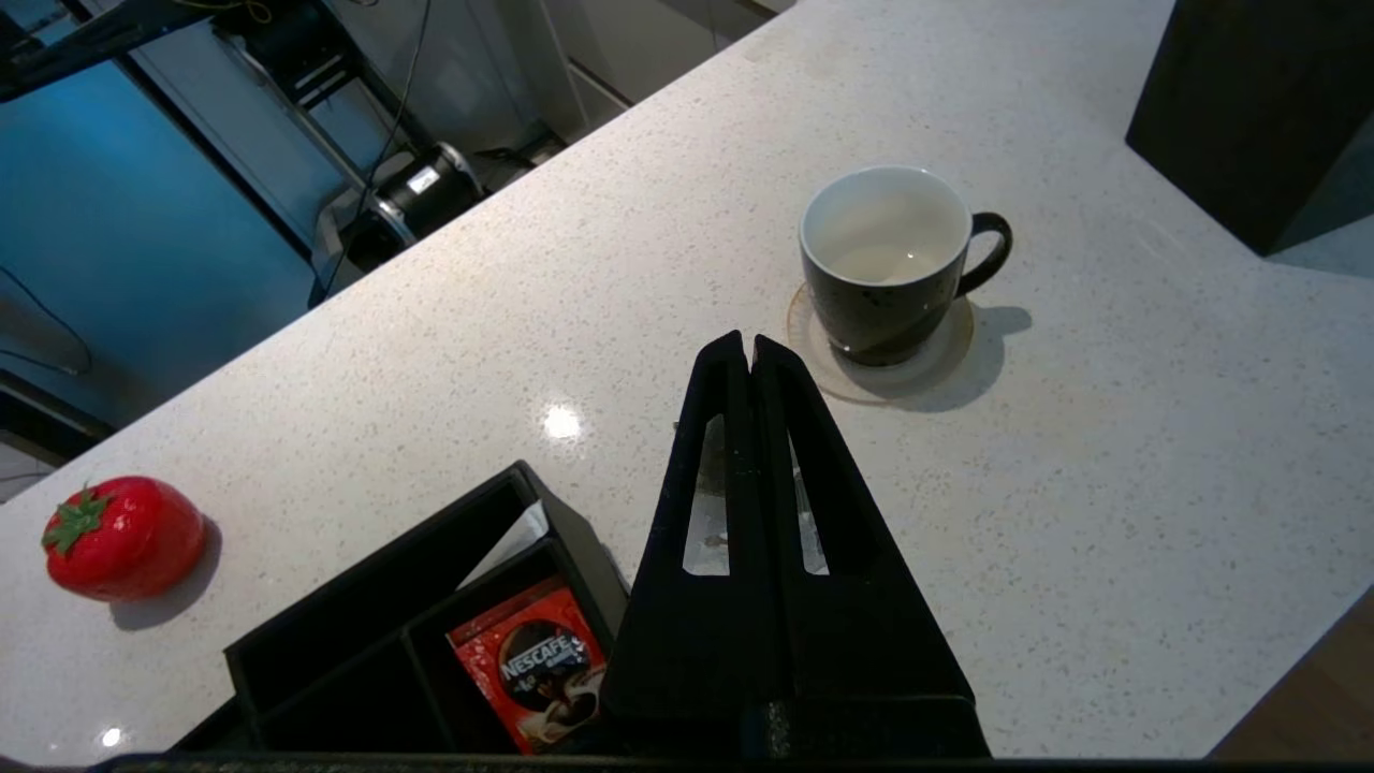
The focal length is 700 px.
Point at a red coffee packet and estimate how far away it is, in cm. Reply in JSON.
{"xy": [532, 660], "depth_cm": 32.9}
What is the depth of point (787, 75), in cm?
61.2
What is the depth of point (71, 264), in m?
1.220
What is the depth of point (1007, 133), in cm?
52.6
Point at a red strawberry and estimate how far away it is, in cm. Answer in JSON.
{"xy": [125, 536], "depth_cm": 40.9}
